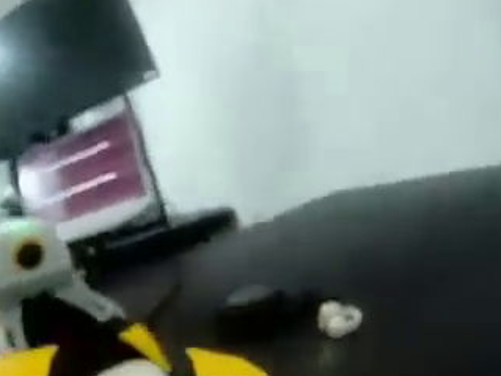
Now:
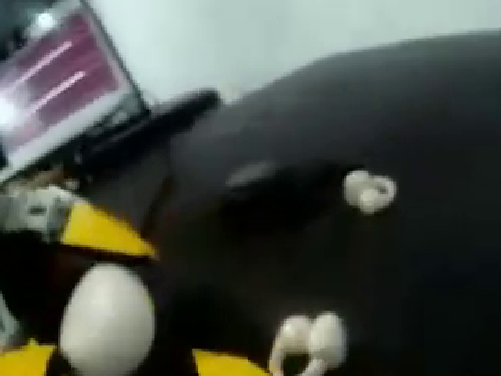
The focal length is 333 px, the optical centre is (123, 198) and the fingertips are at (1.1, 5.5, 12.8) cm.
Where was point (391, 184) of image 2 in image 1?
[358, 314]
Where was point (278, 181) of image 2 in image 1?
[268, 303]
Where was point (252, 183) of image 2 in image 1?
[246, 302]
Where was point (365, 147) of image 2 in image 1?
[349, 282]
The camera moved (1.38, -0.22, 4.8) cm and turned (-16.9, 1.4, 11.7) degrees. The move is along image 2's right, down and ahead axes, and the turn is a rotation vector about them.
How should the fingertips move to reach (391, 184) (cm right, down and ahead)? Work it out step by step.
Same point in image 1: (358, 314)
Lens distortion: significant, but it mostly cancels in the depth
Without the rotation = (358, 314) rotated by (16.9, -1.4, -11.7) degrees = (346, 165)
Shift in x = 346 - 391 = -45 px
Pixels from centre = 346 - 123 = 223 px
Depth = (focal length * move right - pixels from centre * move ahead) / shift = (333 * 1.38 - 223 * 4.8) / (-45) = (459.54 - 1070.4) / (-45) = -610.86 / (-45) = 13.6 cm
Right of the camera ≈ 14.4 cm
Down from the camera ≈ -0.8 cm
From the fingertips = (right, down, depth) - fingertips = (14.4, -0.8, 13.6) - (1.1, 5.5, 12.8) = (13.3, -6.3, 0.8) cm
Is that point where the fingertips would close? no
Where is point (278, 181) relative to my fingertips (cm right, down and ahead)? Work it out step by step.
Same point in image 1: (268, 303)
Lens distortion: too large to triangulate
Estimated depth ≈ 20.0 cm
Right of the camera ≈ 10.1 cm
Down from the camera ≈ -1.1 cm
From the fingertips = (right, down, depth) - fingertips = (10.1, -1.1, 20.0) - (1.1, 5.5, 12.8) = (9.0, -6.6, 7.2) cm
Is that point where the fingertips would close? no
